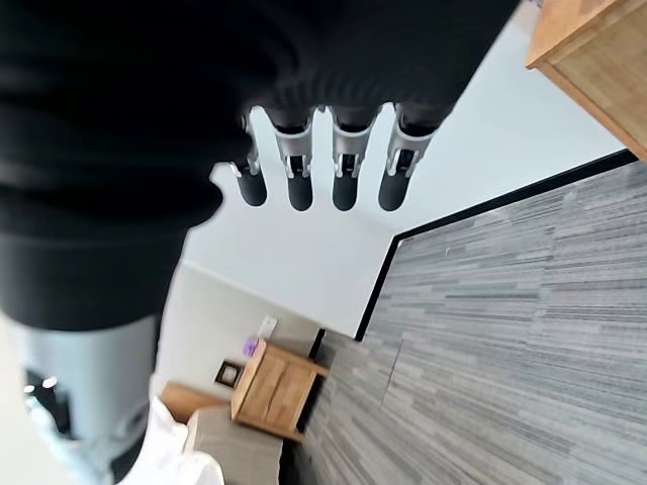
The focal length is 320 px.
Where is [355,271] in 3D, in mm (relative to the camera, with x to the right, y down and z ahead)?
(230, 65, 1556)

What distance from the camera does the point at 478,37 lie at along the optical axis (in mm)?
69

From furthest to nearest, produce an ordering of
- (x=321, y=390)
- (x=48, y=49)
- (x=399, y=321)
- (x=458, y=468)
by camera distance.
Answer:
(x=321, y=390) → (x=399, y=321) → (x=458, y=468) → (x=48, y=49)

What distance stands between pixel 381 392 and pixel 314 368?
0.523 m

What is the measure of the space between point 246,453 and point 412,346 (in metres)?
0.829

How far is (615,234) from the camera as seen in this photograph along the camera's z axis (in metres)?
0.695

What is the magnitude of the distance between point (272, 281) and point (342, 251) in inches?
14.62

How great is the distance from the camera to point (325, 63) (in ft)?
0.216

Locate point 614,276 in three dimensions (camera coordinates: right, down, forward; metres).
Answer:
(0.636, 0.038, 0.661)

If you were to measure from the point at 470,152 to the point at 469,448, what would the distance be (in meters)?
0.829

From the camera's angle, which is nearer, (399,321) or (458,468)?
(458,468)

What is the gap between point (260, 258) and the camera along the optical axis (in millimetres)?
1426

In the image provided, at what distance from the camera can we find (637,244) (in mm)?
648

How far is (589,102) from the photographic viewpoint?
1.612 feet

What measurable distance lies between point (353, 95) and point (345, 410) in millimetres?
1466

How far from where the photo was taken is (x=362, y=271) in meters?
1.567

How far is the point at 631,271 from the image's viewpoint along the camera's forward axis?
0.636 m

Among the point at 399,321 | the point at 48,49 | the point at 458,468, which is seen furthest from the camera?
the point at 399,321

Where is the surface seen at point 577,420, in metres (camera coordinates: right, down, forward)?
(0.517, 0.313, 0.609)

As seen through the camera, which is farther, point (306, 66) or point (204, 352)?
point (204, 352)

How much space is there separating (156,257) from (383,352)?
1.337 m

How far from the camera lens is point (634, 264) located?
63.7cm

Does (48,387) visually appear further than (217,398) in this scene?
No
